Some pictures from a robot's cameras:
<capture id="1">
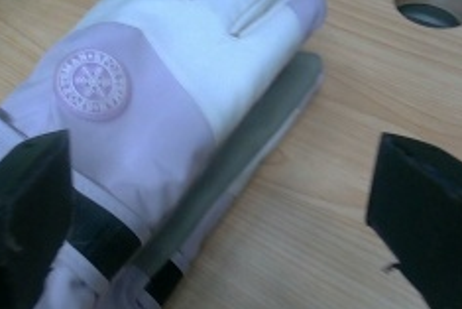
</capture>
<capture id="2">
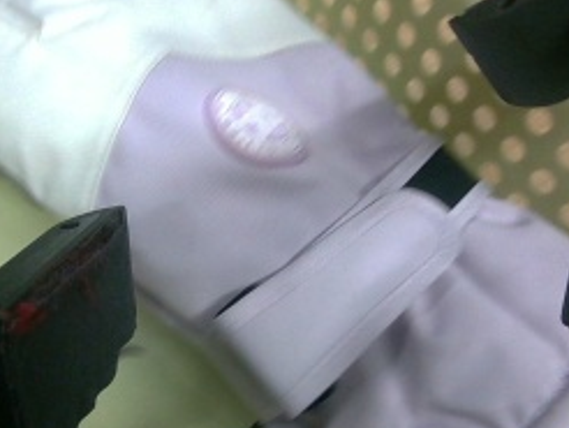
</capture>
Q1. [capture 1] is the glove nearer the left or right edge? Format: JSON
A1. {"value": "left"}

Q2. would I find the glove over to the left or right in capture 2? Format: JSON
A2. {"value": "left"}

